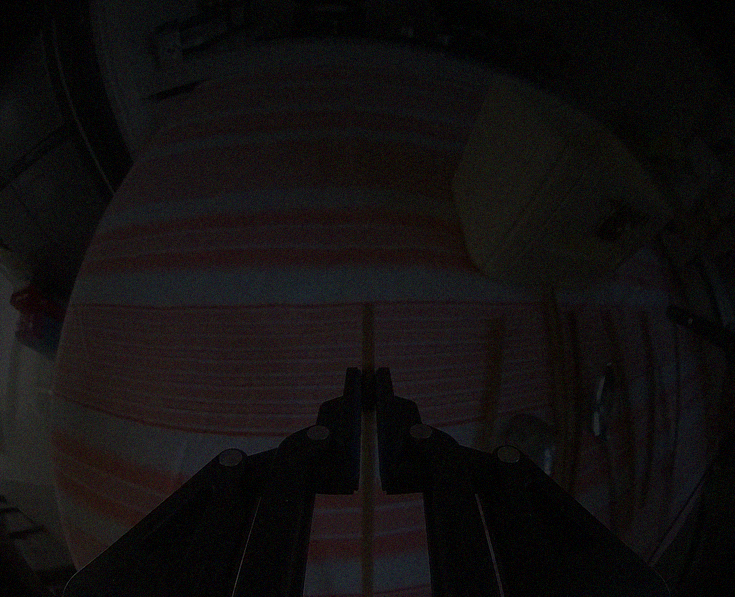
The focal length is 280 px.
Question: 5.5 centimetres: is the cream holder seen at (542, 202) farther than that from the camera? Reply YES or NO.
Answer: YES

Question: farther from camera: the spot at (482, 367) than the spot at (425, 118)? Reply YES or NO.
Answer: NO

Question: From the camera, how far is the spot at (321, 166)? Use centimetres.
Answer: 24.1 centimetres

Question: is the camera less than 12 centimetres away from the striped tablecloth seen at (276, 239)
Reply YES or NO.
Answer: NO

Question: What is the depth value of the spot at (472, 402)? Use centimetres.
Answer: 16.5 centimetres

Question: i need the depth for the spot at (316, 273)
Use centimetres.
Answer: 19.2 centimetres

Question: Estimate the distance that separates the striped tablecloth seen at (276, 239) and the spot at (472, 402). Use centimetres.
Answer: 17.8 centimetres

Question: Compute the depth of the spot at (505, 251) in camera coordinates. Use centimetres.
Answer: 17.9 centimetres

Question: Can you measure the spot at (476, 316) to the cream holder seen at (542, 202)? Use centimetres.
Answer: 9.3 centimetres

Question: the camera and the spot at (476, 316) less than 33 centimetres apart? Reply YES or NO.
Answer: YES

